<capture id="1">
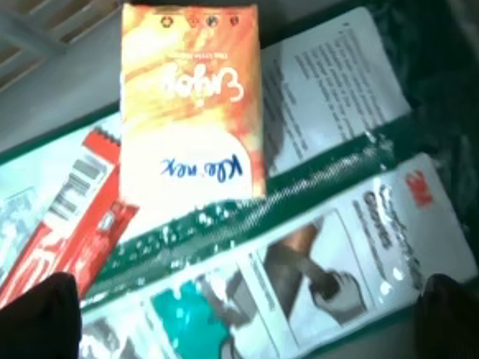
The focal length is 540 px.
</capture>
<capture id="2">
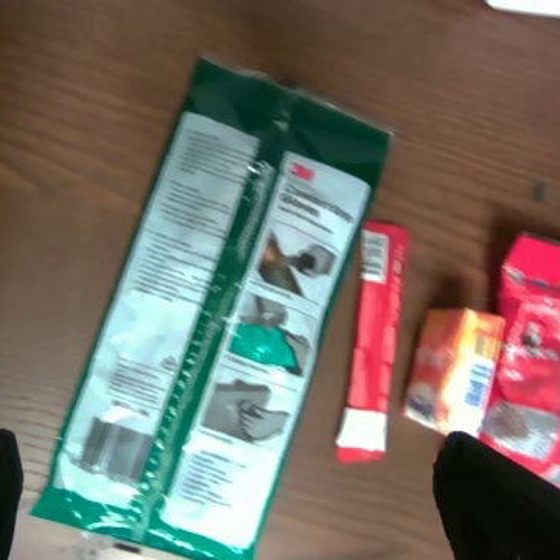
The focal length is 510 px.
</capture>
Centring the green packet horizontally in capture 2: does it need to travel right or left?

right

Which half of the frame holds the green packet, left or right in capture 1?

right

